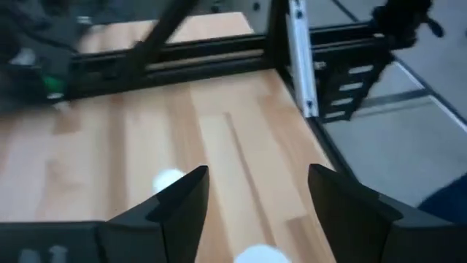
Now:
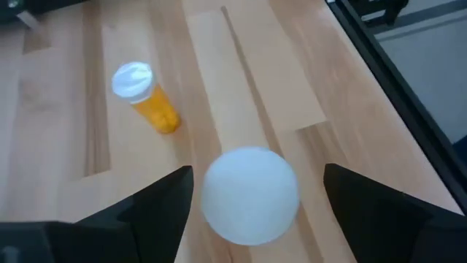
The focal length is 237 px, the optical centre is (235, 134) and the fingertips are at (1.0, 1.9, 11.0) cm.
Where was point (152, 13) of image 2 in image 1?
[169, 111]
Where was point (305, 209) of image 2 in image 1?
out of view
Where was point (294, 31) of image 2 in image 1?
[280, 138]
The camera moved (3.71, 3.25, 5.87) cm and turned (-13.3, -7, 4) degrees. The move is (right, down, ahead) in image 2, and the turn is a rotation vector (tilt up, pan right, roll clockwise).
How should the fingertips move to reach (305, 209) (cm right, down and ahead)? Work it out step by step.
In image 1: out of view, so can't triangulate
Estimated depth ≈ 16.4 cm
Right of the camera = (x - centre x) · depth / focal length = (305 - 235) · 16.4 / 237 = 4.8 cm
Down from the camera = (y - centre y) · depth / focal length = (209 - 134) · 16.4 / 237 = 5.2 cm
Offset = (right, down, depth) - fingertips = (4.8, 5.2, 16.4) - (1.0, 1.9, 11.0) = (3.8, 3.3, 5.4) cm
Between the fingers? no
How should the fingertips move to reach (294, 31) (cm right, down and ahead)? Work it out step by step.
In image 1: (280, 138)
Lens distortion: small
Corrected for the turn = (280, 138) rotated by (13.3, 7, -4) degrees = (311, 77)
Disparity in y = 77 - 31 = 46 px
Pixels from centre = 77 - 134 = -57 px
Depth = (focal length · move down - pixels from centre · move ahead) / disparity = (237 · 3.25 - (-57) · 5.87) / 46 = (770.25 - (-334.59)) / 46 = 1104.84 / 46 = 24.0 cm
Right of the camera = (x - centre x) · depth / focal length = (294 - 235) · 24.0 / 237 = 6.0 cm
Down from the camera = (y - centre y) · depth / focal length = (31 - 134) · 24.0 / 237 = -10.4 cm
Offset = (right, down, depth) - fingertips = (6.0, -10.4, 24.0) - (1.0, 1.9, 11.0) = (5.0, -12.3, 13.0) cm
Between the fingers? no
